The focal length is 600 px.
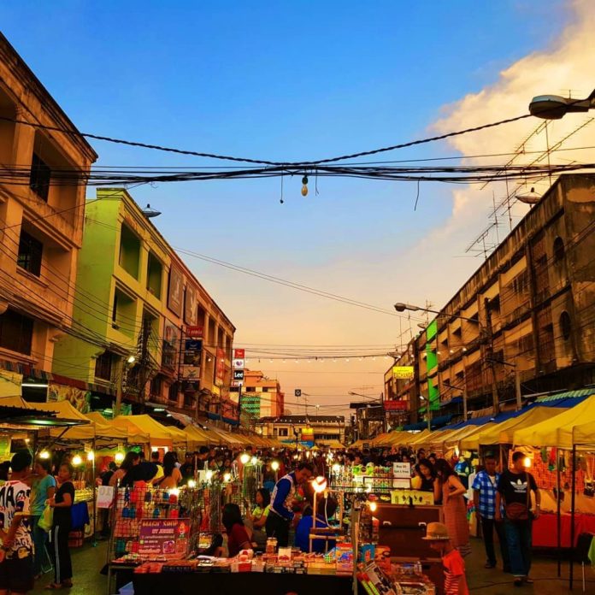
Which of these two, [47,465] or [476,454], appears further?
[476,454]

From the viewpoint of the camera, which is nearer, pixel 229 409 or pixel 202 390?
pixel 202 390

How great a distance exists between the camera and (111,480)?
44.0 ft

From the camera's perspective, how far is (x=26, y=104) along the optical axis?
2016 cm

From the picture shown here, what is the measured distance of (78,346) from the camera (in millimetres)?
29062

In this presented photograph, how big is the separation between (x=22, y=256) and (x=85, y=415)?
31.9 ft

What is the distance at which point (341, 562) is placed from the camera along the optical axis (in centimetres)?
688

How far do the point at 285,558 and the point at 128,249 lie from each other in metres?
32.7

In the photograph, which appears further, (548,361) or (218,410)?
(218,410)

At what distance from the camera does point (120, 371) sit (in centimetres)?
2517

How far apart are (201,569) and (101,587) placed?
3.85 m

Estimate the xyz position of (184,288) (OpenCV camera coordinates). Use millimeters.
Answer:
(-9206, -730, 48531)

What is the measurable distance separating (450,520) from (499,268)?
3048cm

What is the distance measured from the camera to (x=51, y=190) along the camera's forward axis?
24438 millimetres

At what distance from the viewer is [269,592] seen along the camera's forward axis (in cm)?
689

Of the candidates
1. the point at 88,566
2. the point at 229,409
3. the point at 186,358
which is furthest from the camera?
the point at 229,409

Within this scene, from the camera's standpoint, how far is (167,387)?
4381 cm

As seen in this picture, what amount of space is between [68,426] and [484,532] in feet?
30.9

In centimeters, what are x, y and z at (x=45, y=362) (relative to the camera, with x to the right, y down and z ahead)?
(-984, 252, 2333)

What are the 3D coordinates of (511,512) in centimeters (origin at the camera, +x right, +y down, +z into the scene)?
(363, 365, 1012)

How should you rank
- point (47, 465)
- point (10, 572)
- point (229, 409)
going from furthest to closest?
point (229, 409), point (47, 465), point (10, 572)

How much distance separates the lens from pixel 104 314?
101 ft

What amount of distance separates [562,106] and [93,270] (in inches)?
1082
